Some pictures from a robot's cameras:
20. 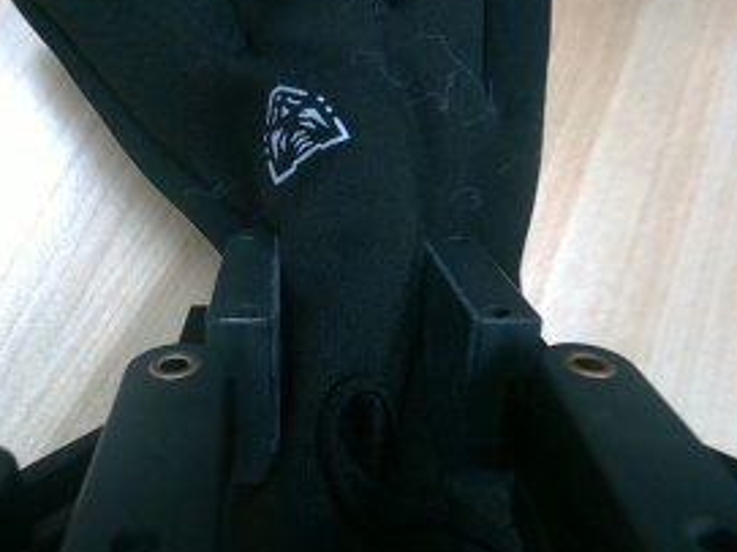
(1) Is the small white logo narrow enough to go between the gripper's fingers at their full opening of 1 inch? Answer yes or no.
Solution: Yes.
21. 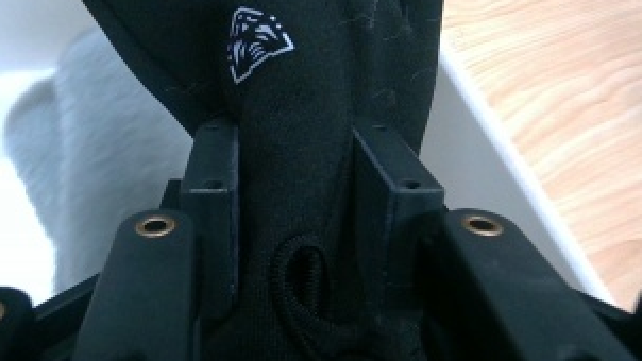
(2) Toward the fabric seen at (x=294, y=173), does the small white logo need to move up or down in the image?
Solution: down
